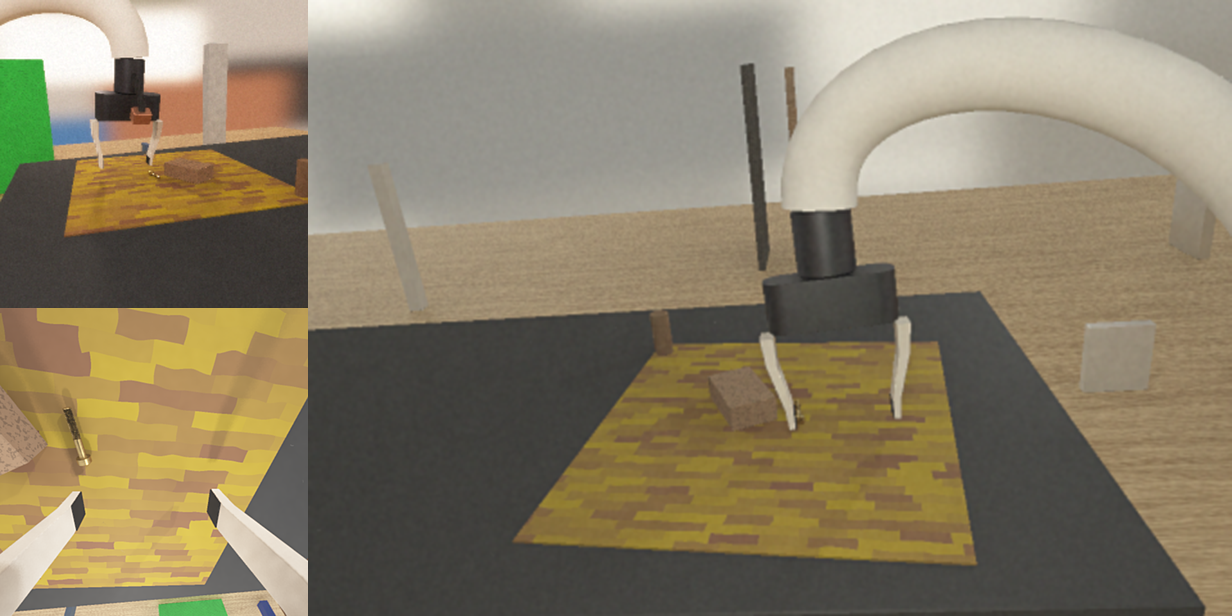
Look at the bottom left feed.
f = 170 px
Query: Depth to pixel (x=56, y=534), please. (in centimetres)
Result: Close to 10.5 cm.
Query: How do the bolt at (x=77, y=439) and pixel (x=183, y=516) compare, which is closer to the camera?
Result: The bolt at (x=77, y=439) is nearer the lens.
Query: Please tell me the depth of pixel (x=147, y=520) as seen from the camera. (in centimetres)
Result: About 18.6 cm.
